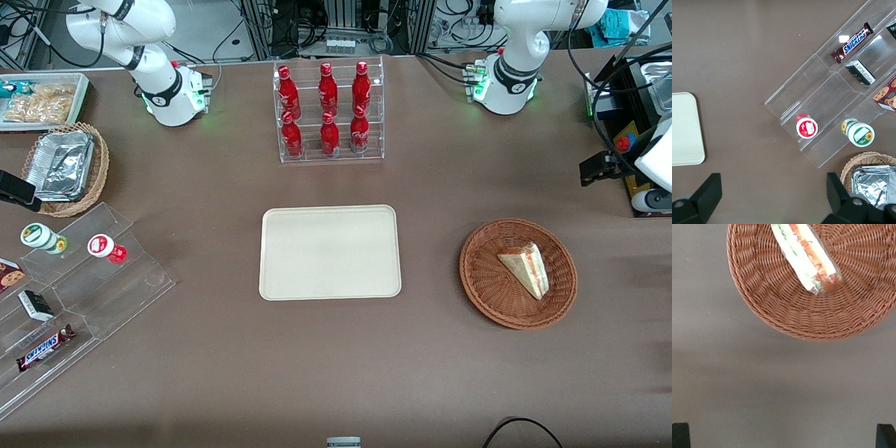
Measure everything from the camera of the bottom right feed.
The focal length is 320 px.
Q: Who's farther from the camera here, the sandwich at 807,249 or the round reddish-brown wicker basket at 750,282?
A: The round reddish-brown wicker basket.
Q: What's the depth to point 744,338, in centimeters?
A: Around 59.6 centimeters.
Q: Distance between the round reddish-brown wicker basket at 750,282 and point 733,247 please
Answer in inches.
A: They're about 2.5 inches apart.
